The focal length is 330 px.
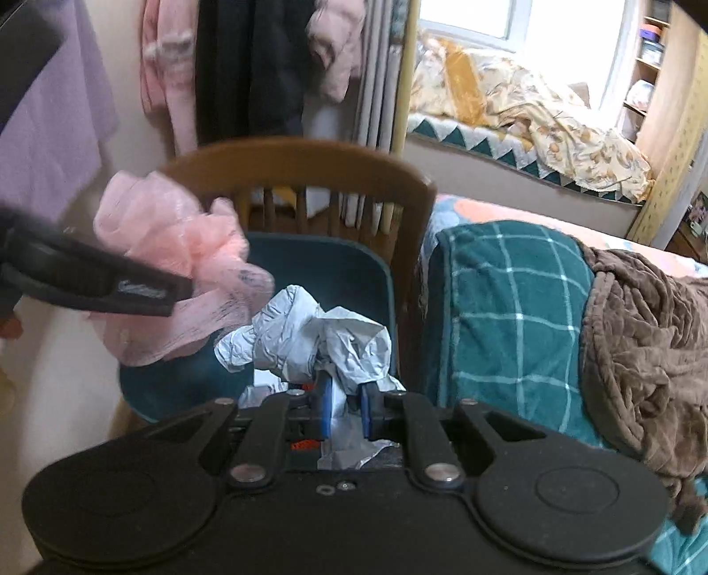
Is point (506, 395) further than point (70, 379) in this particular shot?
No

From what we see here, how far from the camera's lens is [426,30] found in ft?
4.347

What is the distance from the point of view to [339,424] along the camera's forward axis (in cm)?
12.4

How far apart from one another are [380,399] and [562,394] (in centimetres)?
42.3

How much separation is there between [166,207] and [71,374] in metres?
0.783

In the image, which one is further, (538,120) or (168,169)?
(538,120)

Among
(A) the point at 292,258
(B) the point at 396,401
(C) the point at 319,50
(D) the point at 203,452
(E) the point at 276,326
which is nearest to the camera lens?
(D) the point at 203,452

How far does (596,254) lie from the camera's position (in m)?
0.594

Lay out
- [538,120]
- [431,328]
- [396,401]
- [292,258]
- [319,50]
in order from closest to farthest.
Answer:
[396,401] < [292,258] < [431,328] < [319,50] < [538,120]

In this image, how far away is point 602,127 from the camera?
1163mm

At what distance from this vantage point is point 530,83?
1.162 meters

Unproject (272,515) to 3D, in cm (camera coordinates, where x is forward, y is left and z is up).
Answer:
(4.5, 1.3, -3.5)

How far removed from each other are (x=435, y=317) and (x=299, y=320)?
16.99 inches

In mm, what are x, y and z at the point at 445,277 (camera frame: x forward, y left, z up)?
(571, -173, 40)

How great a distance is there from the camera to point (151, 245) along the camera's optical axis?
15.2 centimetres

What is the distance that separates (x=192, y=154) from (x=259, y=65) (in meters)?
0.382

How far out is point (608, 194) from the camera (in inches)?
51.53

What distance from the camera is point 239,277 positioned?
192 mm

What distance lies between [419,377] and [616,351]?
342 mm

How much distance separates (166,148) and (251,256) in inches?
37.04

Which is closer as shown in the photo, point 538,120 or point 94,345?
point 94,345

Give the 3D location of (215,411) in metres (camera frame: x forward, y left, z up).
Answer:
(0.082, 0.036, -0.030)

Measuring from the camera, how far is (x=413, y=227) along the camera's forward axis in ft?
1.536
